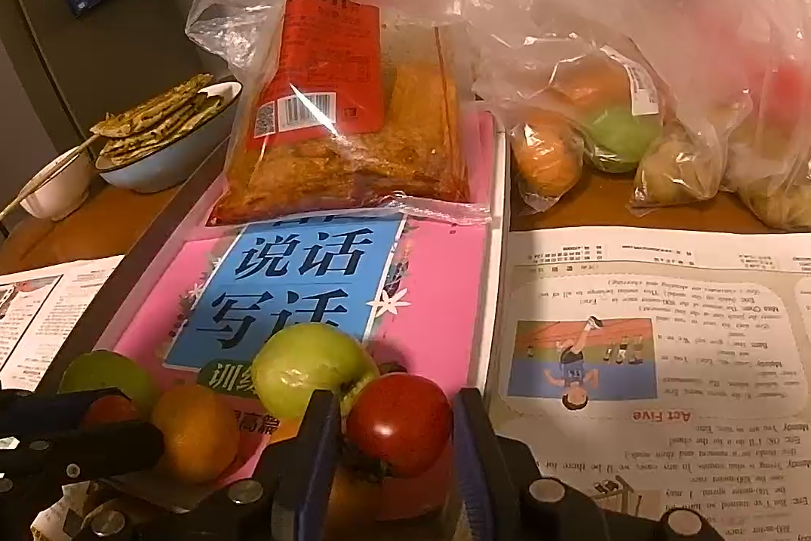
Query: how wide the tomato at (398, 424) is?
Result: Just about 2.4 centimeters.
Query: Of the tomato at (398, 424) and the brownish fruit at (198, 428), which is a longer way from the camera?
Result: It would be the brownish fruit.
